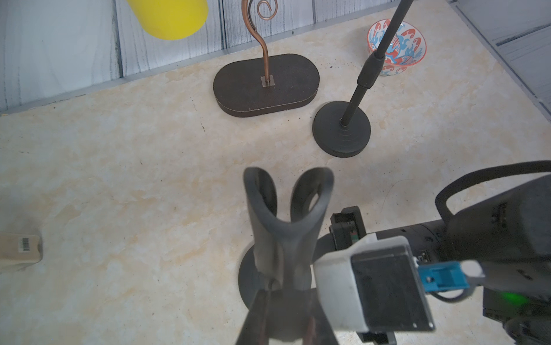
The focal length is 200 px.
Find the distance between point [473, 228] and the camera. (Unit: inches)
roughly 4.5 in
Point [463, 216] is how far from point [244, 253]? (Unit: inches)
roughly 10.9 in
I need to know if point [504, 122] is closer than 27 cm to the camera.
no
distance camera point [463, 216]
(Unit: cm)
roughly 12.8 cm
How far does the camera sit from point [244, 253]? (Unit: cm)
roughly 31.8 cm
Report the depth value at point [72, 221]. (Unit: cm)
roughly 33.3 cm
